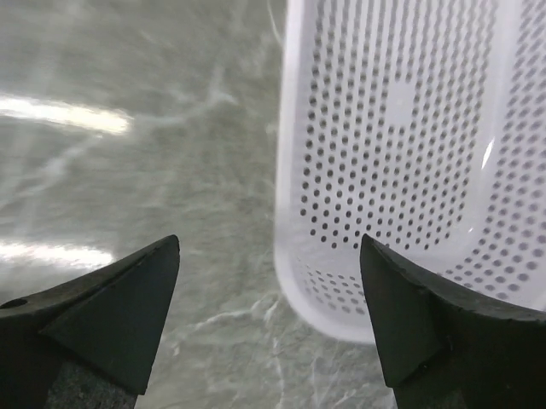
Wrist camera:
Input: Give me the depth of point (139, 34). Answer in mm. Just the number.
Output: 248
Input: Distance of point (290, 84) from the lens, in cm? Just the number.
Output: 20.0
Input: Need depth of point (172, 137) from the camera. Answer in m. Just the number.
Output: 0.266
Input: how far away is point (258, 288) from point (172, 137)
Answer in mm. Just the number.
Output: 150
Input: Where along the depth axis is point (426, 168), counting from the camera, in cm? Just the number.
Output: 31.2
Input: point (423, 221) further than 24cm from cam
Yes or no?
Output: yes
